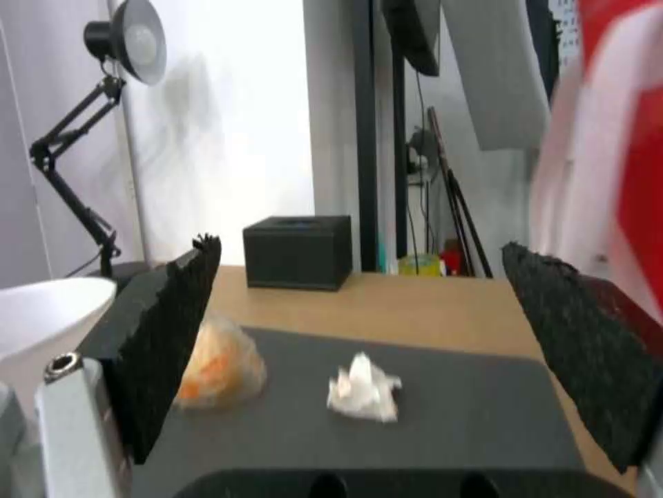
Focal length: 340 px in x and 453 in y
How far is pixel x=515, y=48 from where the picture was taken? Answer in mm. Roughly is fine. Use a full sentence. The camera sees pixel x=515, y=48 at a depth of 1306 mm.
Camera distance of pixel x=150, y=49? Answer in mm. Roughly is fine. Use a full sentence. In this image, the depth of pixel x=150, y=49 is roughly 686 mm.
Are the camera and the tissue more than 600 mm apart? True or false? False
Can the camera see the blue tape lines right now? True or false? False
